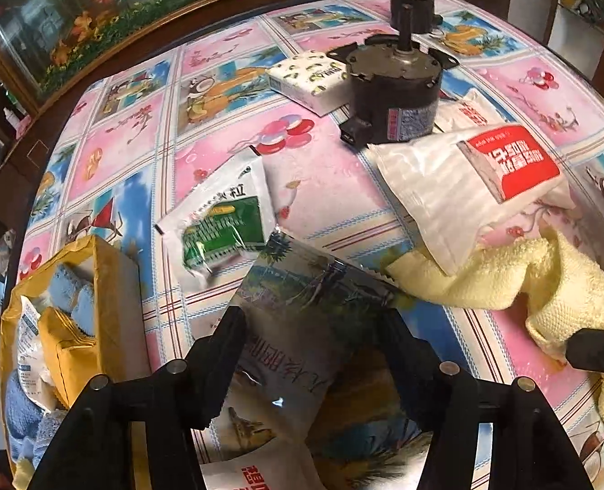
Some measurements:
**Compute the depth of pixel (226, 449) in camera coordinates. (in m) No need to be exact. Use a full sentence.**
The camera sees pixel (226, 449) at a depth of 0.11 m.

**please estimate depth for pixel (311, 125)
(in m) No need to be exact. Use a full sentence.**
The z-distance from the camera to pixel (311, 125) is 0.19 m.

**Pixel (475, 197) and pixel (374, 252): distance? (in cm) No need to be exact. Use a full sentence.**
In the real scene, pixel (475, 197) and pixel (374, 252) are separated by 6 cm, point to point.

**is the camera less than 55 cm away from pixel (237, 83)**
yep

